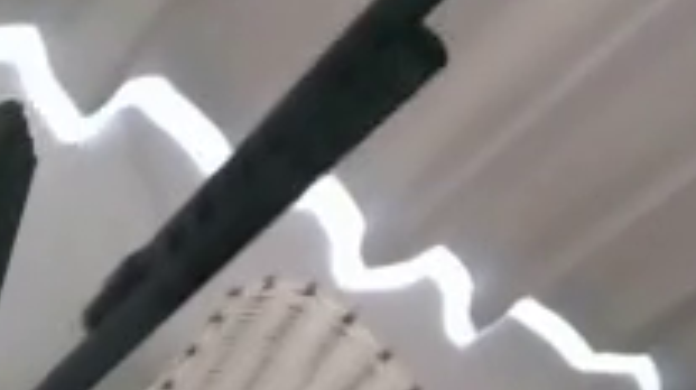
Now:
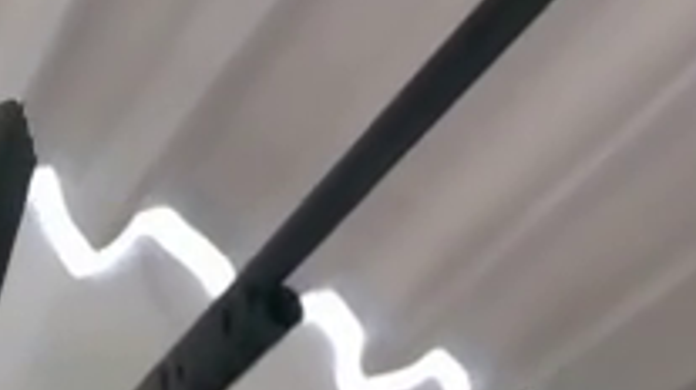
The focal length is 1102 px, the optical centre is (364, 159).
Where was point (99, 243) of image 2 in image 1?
[86, 109]
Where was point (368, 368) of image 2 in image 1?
[368, 258]
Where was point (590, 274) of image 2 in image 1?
[612, 161]
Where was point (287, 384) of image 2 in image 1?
[282, 277]
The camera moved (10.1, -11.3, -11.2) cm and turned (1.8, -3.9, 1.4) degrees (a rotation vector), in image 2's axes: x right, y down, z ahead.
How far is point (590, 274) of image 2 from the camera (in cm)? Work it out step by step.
Match in image 1: (612, 161)
Lens distortion: small
Corrected for the turn = (612, 161) rotated by (-1.8, 3.9, -1.4) degrees = (693, 189)
Disparity in x = 693 - 590 = 103 px
Pixels from centre = 693 - 364 = 329 px
Depth = (focal length * move right - pixels from centre * move ahead) / disparity = (1102 * 10.1 - 329 * (-11.2)) / 103 = (11130.2 - (-3684.8)) / 103 = 14815 / 103 = 143.8 cm
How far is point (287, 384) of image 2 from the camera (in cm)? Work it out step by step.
Match in image 1: (282, 277)
Lens distortion: small
Corrected for the turn = (282, 277) rotated by (-1.8, 3.9, -1.4) degrees = (360, 313)
Disparity in x = 360 - 287 = 73 px
Pixels from centre = 360 - 364 = -4 px
Depth = (focal length * move right - pixels from centre * move ahead) / disparity = (1102 * 10.1 - (-4) * (-11.2)) / 73 = (11130.2 - 44.8) / 73 = 11085.4 / 73 = 151.9 cm
